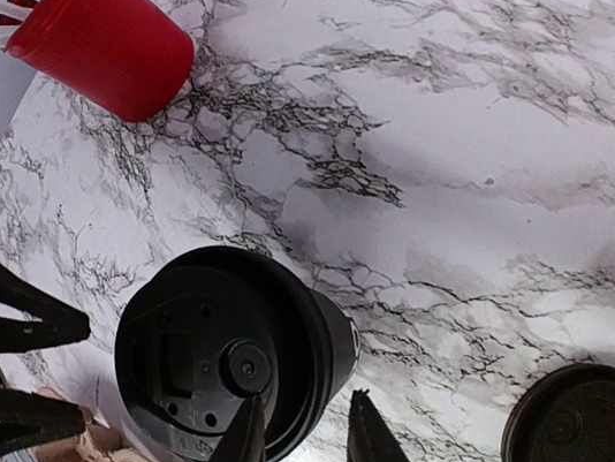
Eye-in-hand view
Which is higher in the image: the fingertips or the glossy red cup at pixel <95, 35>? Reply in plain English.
The glossy red cup at pixel <95, 35> is higher in the image.
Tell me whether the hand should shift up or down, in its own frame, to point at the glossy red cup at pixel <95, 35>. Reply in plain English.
In the end effector's frame, pointing straight at the glossy red cup at pixel <95, 35> requires the gripper to move up.
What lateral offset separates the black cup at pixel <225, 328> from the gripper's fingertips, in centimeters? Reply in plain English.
With respect to the gripper tips, the lateral displacement of the black cup at pixel <225, 328> is 2.6 cm to the left.
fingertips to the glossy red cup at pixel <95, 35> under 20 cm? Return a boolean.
False
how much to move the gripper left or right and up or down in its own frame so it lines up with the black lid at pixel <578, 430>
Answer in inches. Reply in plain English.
Aligning the claw with the black lid at pixel <578, 430> in the tool frame takes 5.4 in to the right and 2.9 in down.
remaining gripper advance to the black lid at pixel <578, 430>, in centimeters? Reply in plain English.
The black lid at pixel <578, 430> lies ahead of the gripper tips, along the gripper axis, by 2.1 cm.
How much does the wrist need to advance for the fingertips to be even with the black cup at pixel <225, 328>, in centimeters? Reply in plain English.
Projected onto the approach axis, the distance from the fingertips to the black cup at pixel <225, 328> comes to 3.4 cm.
